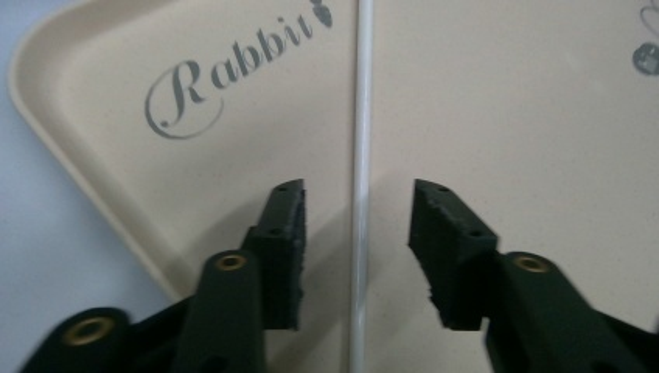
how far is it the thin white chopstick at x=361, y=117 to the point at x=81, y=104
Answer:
The distance separating the thin white chopstick at x=361, y=117 and the point at x=81, y=104 is roughly 11.2 centimeters.
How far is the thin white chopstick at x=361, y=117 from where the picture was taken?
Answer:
Along the camera's viewing axis, the thin white chopstick at x=361, y=117 is 15.1 centimeters out.
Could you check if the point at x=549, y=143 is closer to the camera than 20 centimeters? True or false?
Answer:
True.
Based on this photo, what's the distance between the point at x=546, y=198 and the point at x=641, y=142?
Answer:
The distance separating the point at x=546, y=198 and the point at x=641, y=142 is roughly 7.4 centimeters.
